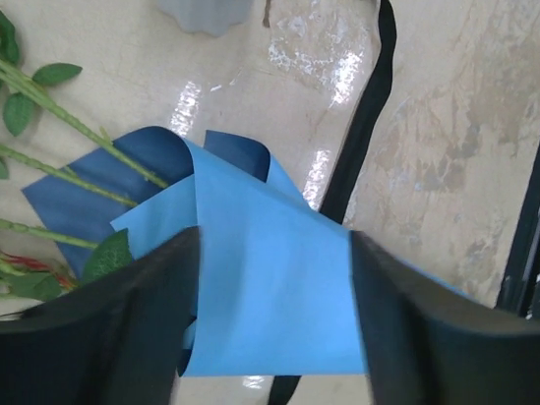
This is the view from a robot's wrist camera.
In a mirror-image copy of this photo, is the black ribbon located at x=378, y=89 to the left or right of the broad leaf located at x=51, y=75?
Left

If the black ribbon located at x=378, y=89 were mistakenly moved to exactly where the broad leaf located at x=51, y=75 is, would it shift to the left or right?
Left

